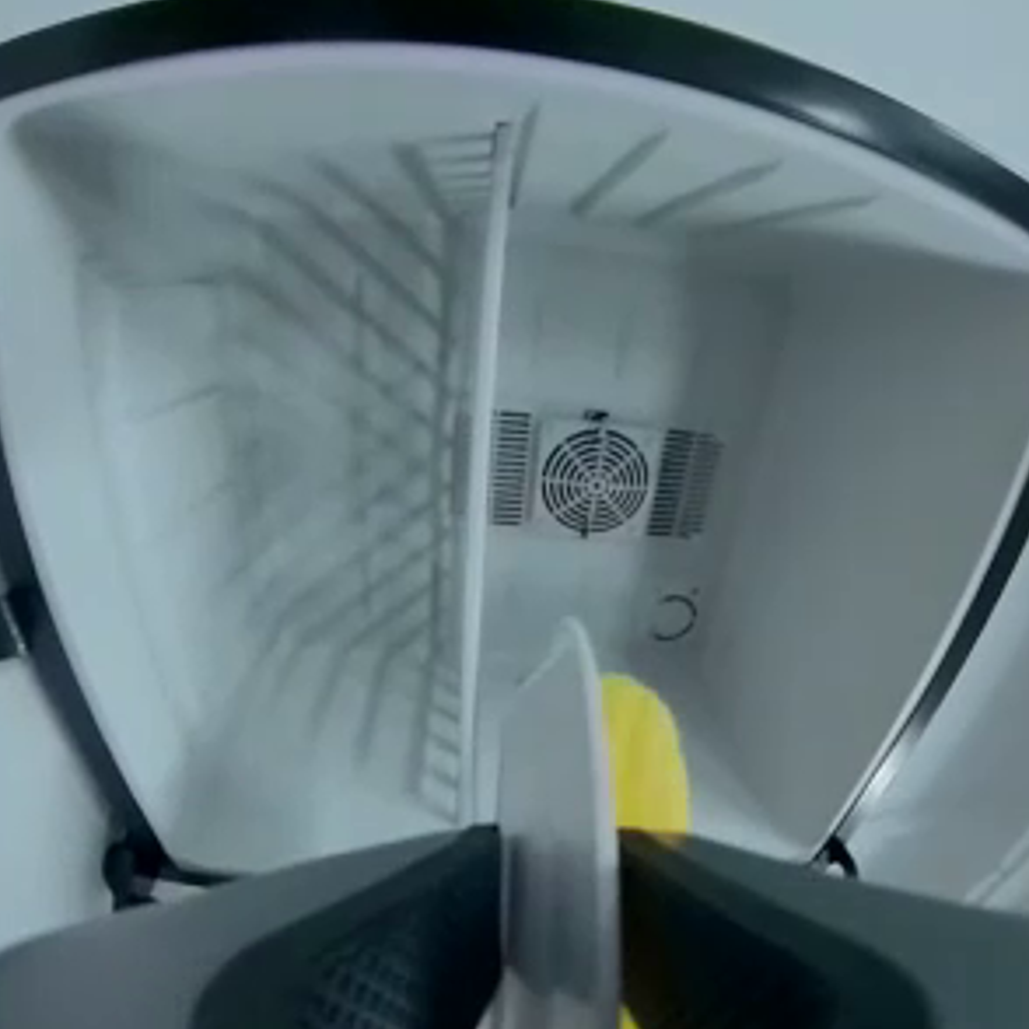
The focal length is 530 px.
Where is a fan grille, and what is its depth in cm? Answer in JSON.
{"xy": [593, 484], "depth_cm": 38.2}
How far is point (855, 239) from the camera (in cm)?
20.4
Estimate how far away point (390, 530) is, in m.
0.39
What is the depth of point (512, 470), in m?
0.38
